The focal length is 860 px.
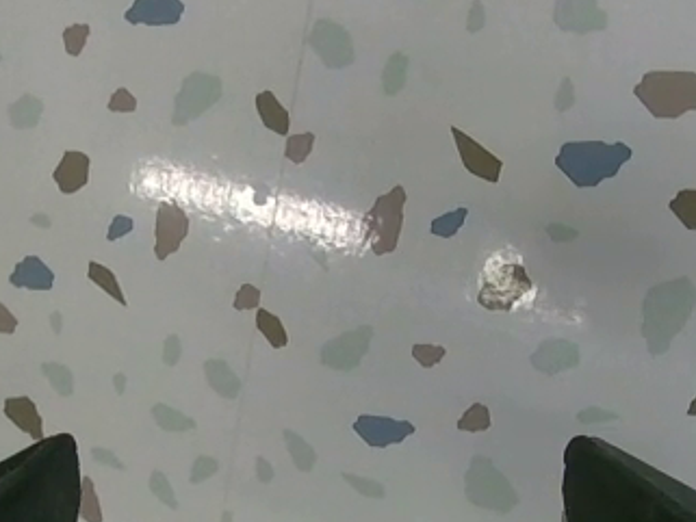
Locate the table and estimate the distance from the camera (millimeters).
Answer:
(321, 473), 279 millimeters

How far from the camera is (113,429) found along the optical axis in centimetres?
30.3

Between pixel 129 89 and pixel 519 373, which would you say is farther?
pixel 129 89

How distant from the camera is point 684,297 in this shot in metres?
0.232

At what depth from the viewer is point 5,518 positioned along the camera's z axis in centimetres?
11.0

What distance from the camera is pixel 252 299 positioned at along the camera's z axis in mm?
273

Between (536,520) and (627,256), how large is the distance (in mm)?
86

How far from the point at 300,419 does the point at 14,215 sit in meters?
0.122

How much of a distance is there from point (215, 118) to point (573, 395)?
13.5 cm

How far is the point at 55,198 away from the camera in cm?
28.9

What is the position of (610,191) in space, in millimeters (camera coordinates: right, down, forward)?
(70, -18, 232)

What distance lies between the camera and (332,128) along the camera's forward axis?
0.253 m

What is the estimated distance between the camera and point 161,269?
0.281 meters

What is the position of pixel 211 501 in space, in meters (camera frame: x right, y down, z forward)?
(-0.049, 0.085, 0.296)

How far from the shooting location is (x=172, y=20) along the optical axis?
26.2cm

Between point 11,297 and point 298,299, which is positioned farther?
point 11,297

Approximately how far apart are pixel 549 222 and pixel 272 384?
103 millimetres
